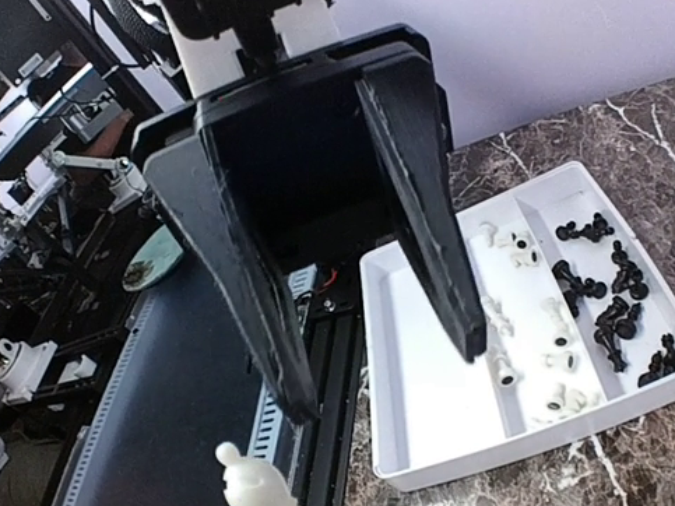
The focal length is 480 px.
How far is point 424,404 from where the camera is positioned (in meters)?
0.411

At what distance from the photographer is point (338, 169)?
0.152 m

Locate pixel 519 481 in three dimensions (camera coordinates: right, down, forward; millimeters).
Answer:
(139, 172, 318)

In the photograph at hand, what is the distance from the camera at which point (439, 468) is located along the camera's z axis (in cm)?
33.2

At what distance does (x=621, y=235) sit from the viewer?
388mm

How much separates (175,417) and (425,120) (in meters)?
0.581

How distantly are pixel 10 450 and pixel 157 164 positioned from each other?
101.0cm

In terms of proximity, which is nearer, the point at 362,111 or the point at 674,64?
the point at 362,111

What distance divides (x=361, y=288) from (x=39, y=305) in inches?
138.38

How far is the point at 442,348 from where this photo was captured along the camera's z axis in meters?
0.444

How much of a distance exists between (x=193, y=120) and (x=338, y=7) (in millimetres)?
545

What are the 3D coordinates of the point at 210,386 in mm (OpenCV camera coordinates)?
(-166, 172, 592)

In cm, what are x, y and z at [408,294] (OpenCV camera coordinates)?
(7.8, 4.5, 51.9)

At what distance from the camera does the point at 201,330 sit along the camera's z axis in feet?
2.268

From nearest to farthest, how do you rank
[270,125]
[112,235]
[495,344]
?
[270,125], [495,344], [112,235]

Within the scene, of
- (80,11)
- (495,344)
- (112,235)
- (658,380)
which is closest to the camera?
(658,380)

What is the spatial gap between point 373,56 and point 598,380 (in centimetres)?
31.9

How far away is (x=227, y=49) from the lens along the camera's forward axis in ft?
0.458

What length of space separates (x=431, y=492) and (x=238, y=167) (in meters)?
0.320

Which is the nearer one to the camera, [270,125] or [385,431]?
[270,125]

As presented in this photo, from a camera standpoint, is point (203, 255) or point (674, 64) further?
point (674, 64)

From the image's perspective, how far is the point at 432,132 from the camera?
115 millimetres

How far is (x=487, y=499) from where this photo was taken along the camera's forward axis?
0.322m
